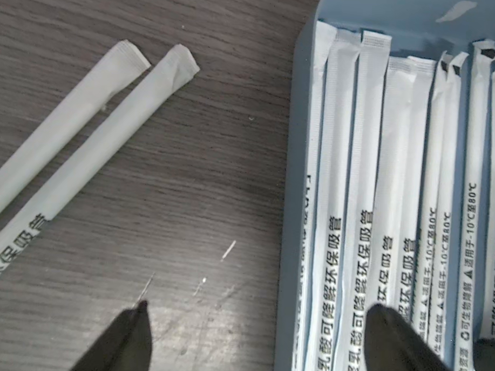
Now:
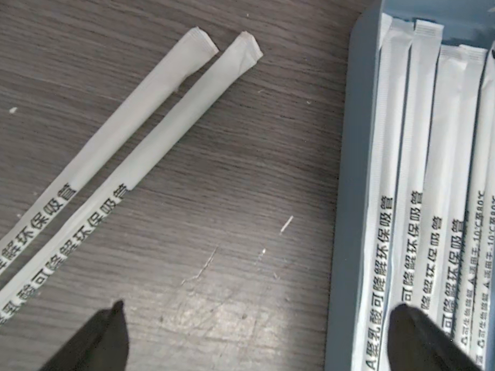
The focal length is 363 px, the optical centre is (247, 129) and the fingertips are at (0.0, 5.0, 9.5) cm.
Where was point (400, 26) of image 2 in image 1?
[346, 37]
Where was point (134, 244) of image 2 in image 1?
[56, 279]
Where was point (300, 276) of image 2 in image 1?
[245, 305]
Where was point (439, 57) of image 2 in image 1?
[387, 69]
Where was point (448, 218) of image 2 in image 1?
[399, 237]
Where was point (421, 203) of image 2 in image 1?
[371, 223]
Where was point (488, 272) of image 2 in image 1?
[442, 292]
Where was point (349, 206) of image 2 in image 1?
[294, 229]
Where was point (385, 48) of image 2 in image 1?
[331, 61]
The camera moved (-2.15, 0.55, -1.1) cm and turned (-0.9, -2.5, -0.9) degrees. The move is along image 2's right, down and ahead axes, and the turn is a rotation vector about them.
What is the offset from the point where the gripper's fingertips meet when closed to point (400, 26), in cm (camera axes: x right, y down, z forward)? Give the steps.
In image 1: (346, 37)
Lens distortion: small
With the camera's turn undone = (346, 37) rotated by (0.9, 2.5, 0.9) degrees = (365, 31)
Shift in x = 365 − 400 = -35 px
Pixels from centre = 365 − 247 = 118 px
Depth = (focal length × move right − pixels from centre × move ahead) / shift = (363 × (-2.15) − 118 × (-1.1)) / (-35) = (-780.45 − (-129.8)) / (-35) = -650.65 / (-35) = 18.6 cm
Right of the camera ≈ 7.8 cm
Down from the camera ≈ -4.9 cm
From the fingertips = (right, down, depth) − fingertips = (7.8, -4.9, 18.6) − (0.0, 5.0, 9.5) = (7.8, -9.9, 9.1) cm
Between the fingers? no
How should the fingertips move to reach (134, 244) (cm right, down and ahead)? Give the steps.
In image 1: (56, 279)
Lens distortion: small
With the camera's turn undone = (56, 279) rotated by (0.9, 2.5, 0.9) degrees = (75, 266)
Shift in x = 75 − 134 = -59 px
Pixels from centre = 75 − 247 = -172 px
Depth = (focal length × move right − pixels from centre × move ahead) / shift = (363 × (-2.15) − (-172) × (-1.1)) / (-59) = (-780.45 − 189.2) / (-59) = -969.65 / (-59) = 16.4 cm
Right of the camera ≈ -5.1 cm
Down from the camera ≈ 4.9 cm
From the fingertips = (right, down, depth) − fingertips = (-5.1, 4.9, 16.4) − (0.0, 5.0, 9.5) = (-5.1, -0.1, 6.9) cm
Between the fingers? no
